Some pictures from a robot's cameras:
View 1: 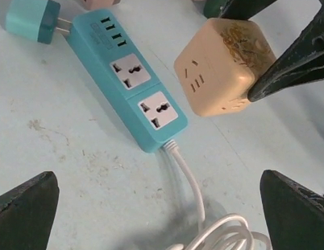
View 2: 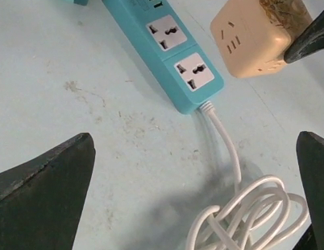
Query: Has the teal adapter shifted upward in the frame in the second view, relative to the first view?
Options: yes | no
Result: yes
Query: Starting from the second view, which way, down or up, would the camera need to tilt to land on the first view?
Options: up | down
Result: up
